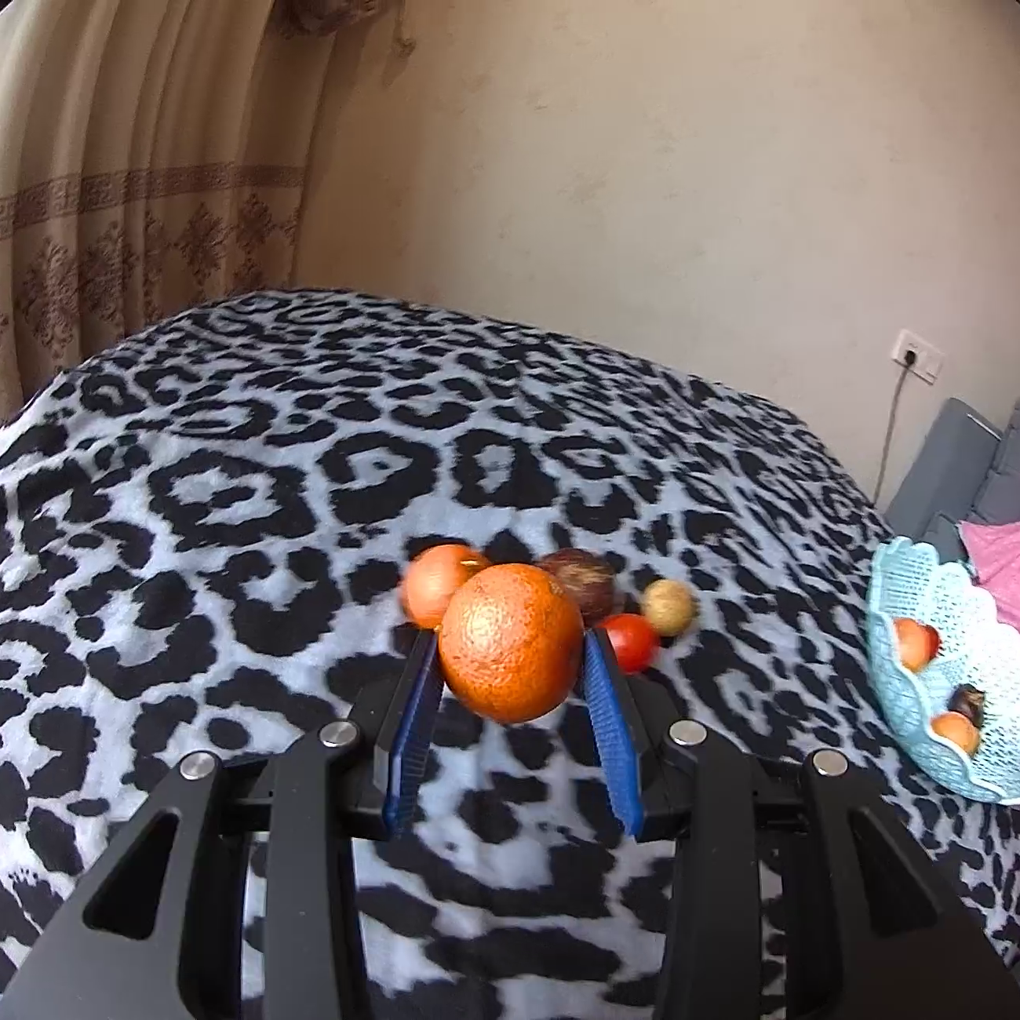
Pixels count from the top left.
Sliding the large orange at pixel [511, 632] away from the tan round fruit at pixel [668, 603]? Push it left or right, as the camera sees it?
left

If x-coordinates increased from the right edge toward the left edge, would the tan round fruit at pixel [668, 603] have a higher x-coordinate than the large orange at pixel [511, 632]?
no

Suppose we store range-from-camera for the large orange at pixel [511, 632] and the dark brown fruit at pixel [585, 575]. Which gets the maximum of the two ranges, the large orange at pixel [511, 632] or the dark brown fruit at pixel [585, 575]?
the dark brown fruit

If the red tomato at pixel [633, 639] and the large orange at pixel [511, 632] were lined up directly in front of the lens without changing how far each is from it, which would stay fully visible, the red tomato at pixel [633, 639] or the large orange at pixel [511, 632]?
the large orange

